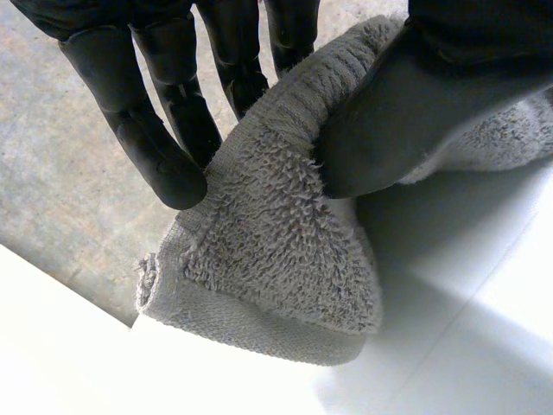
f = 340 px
Q1. The surface at [1, 105] is how far from the camera?
A1. 53 cm or so.

Q2. what is distance between the surface at [9, 121] and the surface at [99, 255]
A2. About 26 cm apart.

Q3. Is the surface at [99, 255] less than 110 cm from the camera? Answer yes or no.
A3. yes

Q4. For the surface at [9, 121] and the surface at [426, 395], which is farther from the camera?
A4. The farther one is the surface at [9, 121].

Q5. Work out how far the surface at [96, 197] is from the camera's viewpoint.
A5. Depth: 60 cm.

